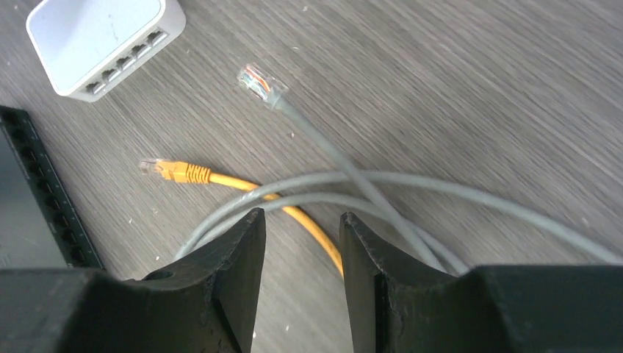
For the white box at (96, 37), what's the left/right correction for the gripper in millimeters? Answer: 137 millimetres left
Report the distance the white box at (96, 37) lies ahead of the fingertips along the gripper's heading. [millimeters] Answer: 126 millimetres
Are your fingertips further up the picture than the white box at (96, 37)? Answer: no
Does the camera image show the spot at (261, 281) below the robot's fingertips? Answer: yes
